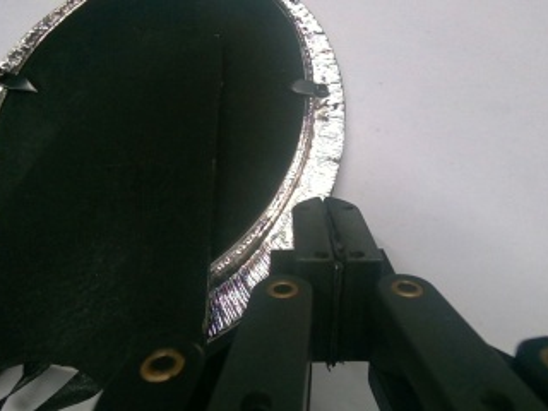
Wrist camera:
Depth of point [531, 134] from the viewer (cm)?
13.9
Camera-to-point [430, 235] range (cm)?
11.8
Point [96, 40] closer than point [226, 190]? Answer yes or no.
No
what is distance between point [307, 76] and point [96, 40]
(Unit: cm)
9.0
Compute the depth of point [430, 187] in camera coordinates. (Unit: cm)
12.7
I want the one farther from the camera, point [233, 187] or point [307, 76].
point [307, 76]
